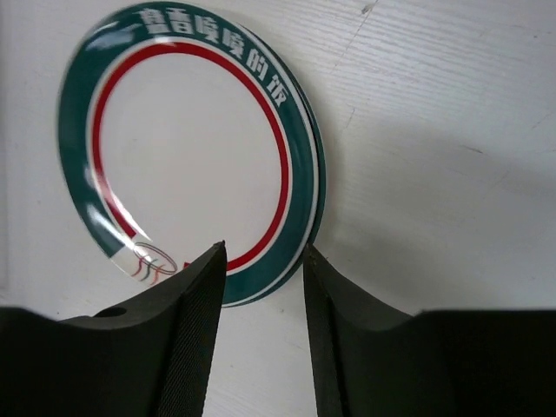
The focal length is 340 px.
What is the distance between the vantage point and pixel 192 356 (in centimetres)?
9.2

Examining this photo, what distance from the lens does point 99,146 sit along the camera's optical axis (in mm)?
252

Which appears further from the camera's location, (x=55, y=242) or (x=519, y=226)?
(x=55, y=242)

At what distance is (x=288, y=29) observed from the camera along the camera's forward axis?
0.657ft

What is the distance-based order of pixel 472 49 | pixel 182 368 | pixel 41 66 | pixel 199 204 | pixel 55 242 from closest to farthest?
pixel 182 368, pixel 472 49, pixel 199 204, pixel 41 66, pixel 55 242

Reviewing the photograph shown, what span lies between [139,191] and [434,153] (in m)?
0.202

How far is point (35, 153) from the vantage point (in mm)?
308

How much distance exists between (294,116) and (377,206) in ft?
0.247

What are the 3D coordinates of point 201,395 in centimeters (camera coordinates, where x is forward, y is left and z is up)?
(10.3, 2.3, -5.5)

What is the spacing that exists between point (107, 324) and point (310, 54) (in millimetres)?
185

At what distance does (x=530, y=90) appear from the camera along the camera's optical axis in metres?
0.167

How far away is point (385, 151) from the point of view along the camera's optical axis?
0.199m

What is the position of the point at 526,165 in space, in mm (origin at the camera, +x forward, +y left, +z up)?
(176, -130, 25)

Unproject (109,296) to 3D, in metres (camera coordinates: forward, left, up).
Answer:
(0.323, 0.162, -0.079)

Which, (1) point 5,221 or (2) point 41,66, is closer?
(2) point 41,66

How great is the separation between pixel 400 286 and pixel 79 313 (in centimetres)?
31.6

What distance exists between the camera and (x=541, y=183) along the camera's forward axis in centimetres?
17.6

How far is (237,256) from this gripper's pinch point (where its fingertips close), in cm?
8.8

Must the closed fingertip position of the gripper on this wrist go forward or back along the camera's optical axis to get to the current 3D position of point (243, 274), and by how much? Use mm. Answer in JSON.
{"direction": "forward", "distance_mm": 82}

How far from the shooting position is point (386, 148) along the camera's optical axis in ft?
0.652

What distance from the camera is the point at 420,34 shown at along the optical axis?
17.7cm

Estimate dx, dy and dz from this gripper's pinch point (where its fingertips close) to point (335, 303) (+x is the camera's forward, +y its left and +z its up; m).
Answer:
(-0.066, -0.020, -0.005)

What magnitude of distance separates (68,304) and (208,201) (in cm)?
23.1

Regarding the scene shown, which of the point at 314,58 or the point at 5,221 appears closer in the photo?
the point at 314,58

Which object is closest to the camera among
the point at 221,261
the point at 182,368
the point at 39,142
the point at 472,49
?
the point at 182,368

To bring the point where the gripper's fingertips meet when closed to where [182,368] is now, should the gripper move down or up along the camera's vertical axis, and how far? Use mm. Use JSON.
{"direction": "down", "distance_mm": 21}

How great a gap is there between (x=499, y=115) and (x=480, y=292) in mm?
101
